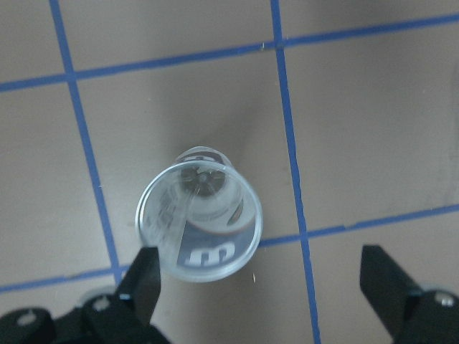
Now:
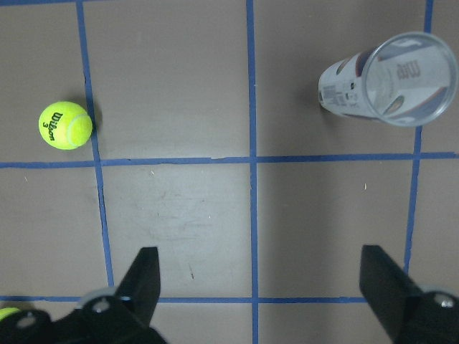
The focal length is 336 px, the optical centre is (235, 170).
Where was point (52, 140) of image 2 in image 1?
out of view
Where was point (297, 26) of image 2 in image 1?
[136, 114]
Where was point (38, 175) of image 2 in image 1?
out of view
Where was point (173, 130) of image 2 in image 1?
[6, 253]
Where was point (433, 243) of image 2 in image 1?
[343, 329]
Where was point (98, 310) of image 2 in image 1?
on the gripper
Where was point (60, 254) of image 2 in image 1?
out of view
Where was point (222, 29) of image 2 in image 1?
[46, 127]
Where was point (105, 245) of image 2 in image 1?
out of view
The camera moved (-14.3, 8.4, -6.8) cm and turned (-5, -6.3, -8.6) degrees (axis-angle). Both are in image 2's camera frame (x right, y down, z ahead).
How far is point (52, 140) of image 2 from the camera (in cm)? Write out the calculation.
Match in image 1: out of view, so can't triangulate
Depth by eye ≈ 44.6 cm
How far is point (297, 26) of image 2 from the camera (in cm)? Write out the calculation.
Match in image 1: (136, 114)
Lens distortion: small
Without the rotation = (136, 114) rotated by (5, 6.3, 8.6) degrees = (185, 74)
Shift in x = 185 − 297 = -112 px
Pixels from centre = 185 − 235 = -50 px
Depth = (focal length × move right − pixels from centre × move ahead) ÷ shift = (336 × (-14.3) − (-50) × (-6.8)) ÷ (-112) = (-4804.8 − 340) ÷ (-112) = -5144.8 ÷ (-112) = 45.9 cm
